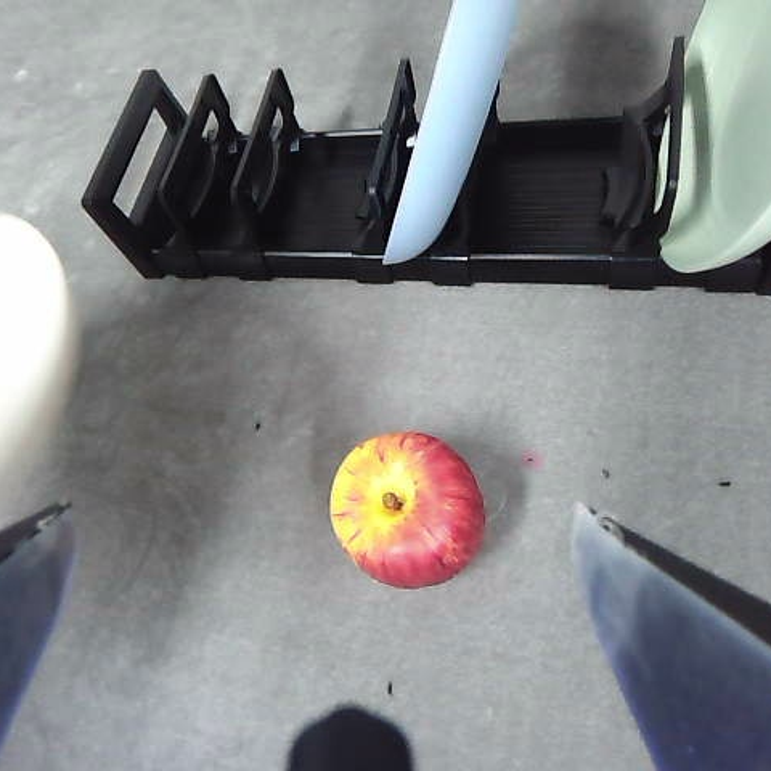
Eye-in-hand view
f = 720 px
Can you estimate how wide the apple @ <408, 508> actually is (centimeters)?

7.0 centimeters

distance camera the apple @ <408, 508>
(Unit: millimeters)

323 millimeters

